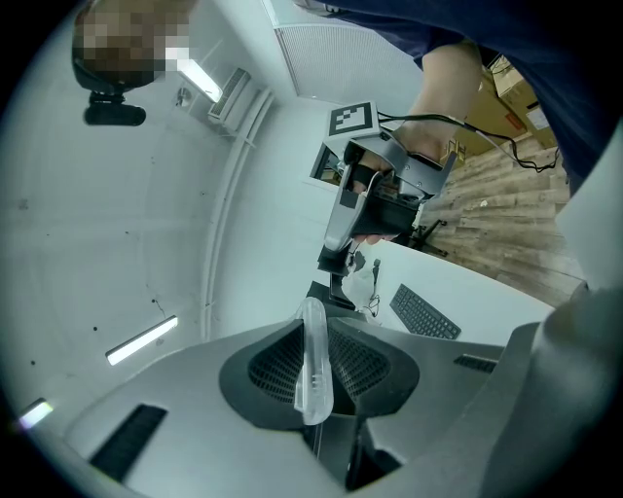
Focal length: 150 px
[request] Between point (195, 184) and point (200, 211), which is further from where the shot was taken?
[reply] Point (200, 211).
[request] Point (417, 163) — depth?
[reply] Around 12 cm.
[request] So how far away from us is point (256, 280) in this picture?
[reply] Around 244 cm.
[request] Quick one: depth of point (266, 287)?
[reply] Around 242 cm.
[request] What depth does the camera see point (251, 284) at?
[reply] Around 246 cm.
[request] Compute the depth of point (200, 245) in camera coordinates.
[reply] Around 238 cm.
[request] Please determine how far apart point (256, 280) and point (195, 184) are.
[reply] Around 192 cm.
